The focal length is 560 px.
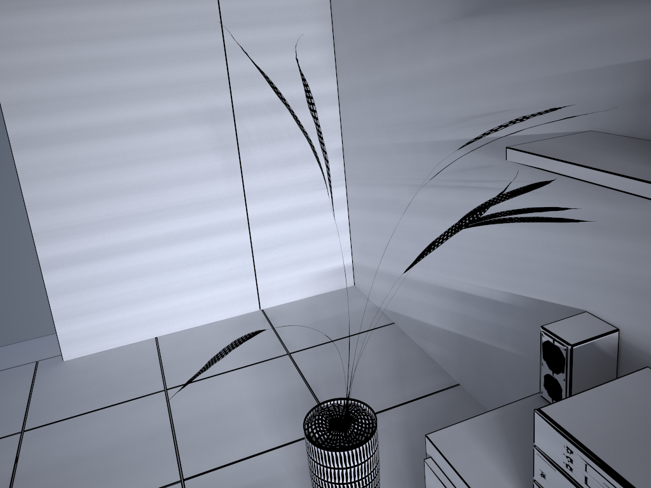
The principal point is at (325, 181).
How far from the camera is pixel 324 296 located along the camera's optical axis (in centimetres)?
337

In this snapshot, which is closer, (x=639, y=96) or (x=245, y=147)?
(x=639, y=96)

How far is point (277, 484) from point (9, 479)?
3.45ft

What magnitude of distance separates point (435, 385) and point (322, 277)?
1.10 metres

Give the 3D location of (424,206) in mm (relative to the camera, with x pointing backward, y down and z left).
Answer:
(-2460, 107, -434)

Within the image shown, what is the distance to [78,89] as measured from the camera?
268 cm

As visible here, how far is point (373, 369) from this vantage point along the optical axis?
261cm

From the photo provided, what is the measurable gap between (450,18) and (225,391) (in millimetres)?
1869

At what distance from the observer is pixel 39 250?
2.77 metres

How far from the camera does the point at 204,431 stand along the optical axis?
2.31m

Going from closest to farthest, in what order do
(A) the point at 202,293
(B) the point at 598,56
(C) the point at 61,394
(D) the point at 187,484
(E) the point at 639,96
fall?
(E) the point at 639,96 → (B) the point at 598,56 → (D) the point at 187,484 → (C) the point at 61,394 → (A) the point at 202,293

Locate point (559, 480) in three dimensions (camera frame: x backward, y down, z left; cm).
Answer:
(-116, 62, -48)

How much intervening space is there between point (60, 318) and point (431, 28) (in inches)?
90.7

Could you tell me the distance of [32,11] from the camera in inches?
100.0

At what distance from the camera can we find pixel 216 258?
3110 mm

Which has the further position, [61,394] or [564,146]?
[61,394]

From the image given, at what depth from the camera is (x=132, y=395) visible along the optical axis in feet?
8.49

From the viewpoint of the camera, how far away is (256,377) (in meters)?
2.64

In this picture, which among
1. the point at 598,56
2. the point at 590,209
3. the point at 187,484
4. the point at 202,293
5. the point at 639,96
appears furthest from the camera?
the point at 202,293

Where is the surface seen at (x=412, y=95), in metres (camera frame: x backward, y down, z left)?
(-2.38, -0.37, -0.37)

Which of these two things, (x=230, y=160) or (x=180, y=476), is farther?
(x=230, y=160)

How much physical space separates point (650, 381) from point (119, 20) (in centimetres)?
254

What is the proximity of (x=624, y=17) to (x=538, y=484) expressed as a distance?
3.62 ft
